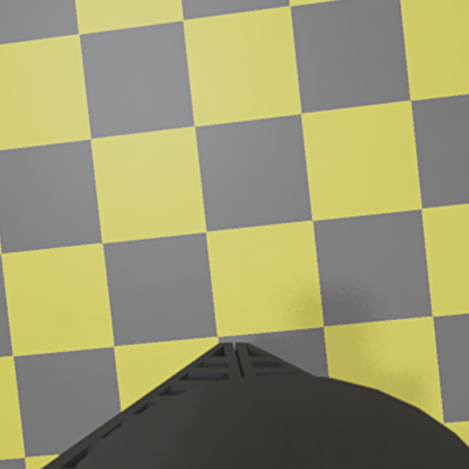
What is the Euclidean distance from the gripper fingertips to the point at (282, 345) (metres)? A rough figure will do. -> 0.09 metres
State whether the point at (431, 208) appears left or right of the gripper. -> right
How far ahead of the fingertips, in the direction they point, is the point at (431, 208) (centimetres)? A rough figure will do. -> 9 centimetres
